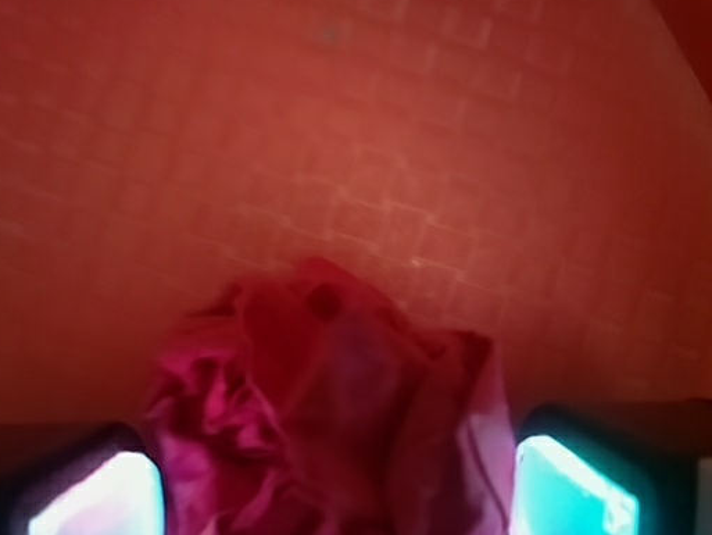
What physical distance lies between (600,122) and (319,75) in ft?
0.184

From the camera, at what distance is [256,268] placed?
0.088 m

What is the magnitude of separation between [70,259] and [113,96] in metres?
0.034

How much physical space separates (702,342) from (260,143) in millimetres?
97

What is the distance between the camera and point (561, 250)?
0.091 metres

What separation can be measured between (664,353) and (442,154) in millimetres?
59

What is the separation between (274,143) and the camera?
90 millimetres

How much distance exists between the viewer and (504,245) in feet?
0.298

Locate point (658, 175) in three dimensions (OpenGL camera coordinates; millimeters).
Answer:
(60, 18, -93)

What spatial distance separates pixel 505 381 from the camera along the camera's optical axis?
0.295 ft

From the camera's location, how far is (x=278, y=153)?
90mm

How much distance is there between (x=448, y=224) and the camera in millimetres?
91

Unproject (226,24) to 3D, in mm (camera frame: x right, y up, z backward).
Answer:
(-26, 49, -91)

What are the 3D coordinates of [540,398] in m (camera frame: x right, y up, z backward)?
(0.036, -0.025, -0.090)

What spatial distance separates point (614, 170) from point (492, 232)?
27mm

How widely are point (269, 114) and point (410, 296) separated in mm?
45

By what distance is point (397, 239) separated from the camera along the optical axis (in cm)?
9.0

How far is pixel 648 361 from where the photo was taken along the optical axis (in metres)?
0.091
